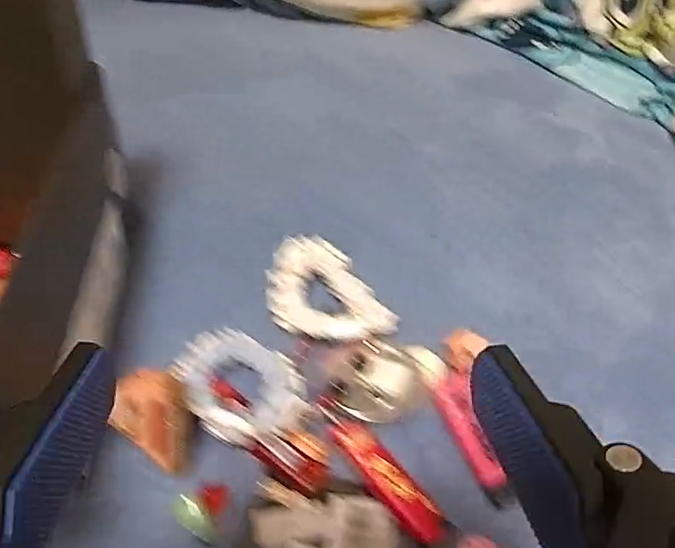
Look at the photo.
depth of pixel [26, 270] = 182 mm.
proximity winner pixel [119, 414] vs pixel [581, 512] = Pixel [581, 512].
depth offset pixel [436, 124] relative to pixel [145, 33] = -105 mm.
